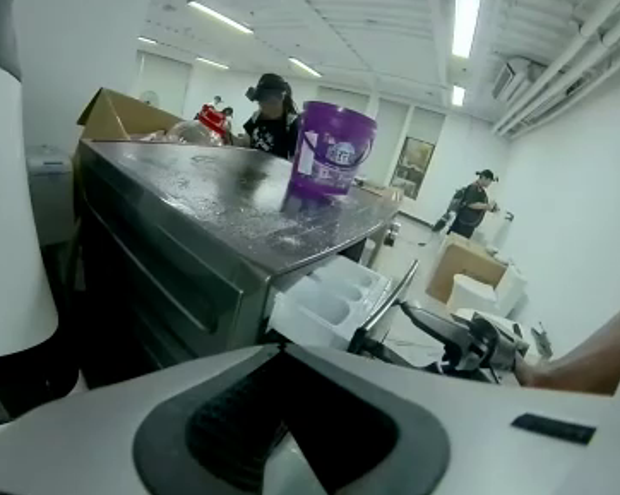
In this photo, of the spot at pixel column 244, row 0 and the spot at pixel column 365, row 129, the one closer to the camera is the spot at pixel column 365, row 129.
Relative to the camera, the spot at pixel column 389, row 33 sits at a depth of 9.0 ft.
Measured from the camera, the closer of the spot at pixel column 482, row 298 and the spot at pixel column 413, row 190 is the spot at pixel column 482, row 298.
